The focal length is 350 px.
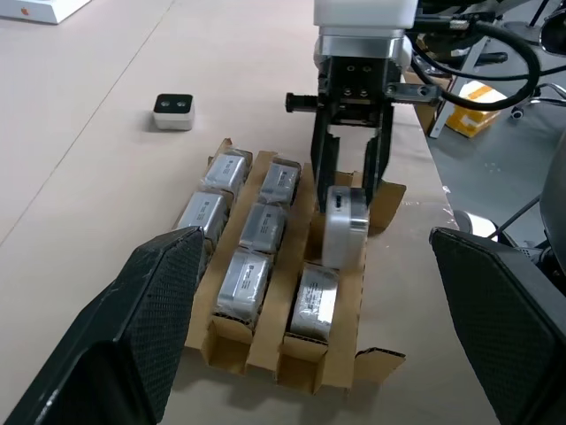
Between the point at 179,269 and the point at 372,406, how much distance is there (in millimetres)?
191

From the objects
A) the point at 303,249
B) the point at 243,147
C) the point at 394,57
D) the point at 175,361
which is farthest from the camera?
the point at 243,147

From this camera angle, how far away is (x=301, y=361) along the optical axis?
21.9 cm

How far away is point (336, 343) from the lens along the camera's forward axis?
0.688 ft

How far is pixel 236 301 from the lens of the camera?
0.206m

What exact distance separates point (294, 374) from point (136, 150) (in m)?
0.267

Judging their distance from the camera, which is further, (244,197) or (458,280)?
(244,197)

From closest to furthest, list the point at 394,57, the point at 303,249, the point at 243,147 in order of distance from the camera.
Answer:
the point at 394,57 < the point at 303,249 < the point at 243,147

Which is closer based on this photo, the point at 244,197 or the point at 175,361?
the point at 175,361

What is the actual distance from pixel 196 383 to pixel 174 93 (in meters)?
0.304

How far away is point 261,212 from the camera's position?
0.252 meters

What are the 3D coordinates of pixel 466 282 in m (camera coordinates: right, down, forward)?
(0.043, 0.016, 0.082)

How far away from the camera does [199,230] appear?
9.9cm

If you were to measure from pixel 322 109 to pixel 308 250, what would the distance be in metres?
0.100

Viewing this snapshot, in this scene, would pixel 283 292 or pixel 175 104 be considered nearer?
pixel 283 292

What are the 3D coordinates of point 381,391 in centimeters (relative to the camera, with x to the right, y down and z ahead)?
(6.4, 11.4, 22.4)

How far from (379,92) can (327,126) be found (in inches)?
1.63

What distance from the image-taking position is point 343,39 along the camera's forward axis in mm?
191

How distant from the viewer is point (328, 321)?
20.7cm

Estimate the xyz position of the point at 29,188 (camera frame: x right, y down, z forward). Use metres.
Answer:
(-0.229, -0.024, 0.312)

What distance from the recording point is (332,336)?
21.2 cm

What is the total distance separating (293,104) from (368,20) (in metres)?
0.088

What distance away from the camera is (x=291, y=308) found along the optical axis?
0.727 ft
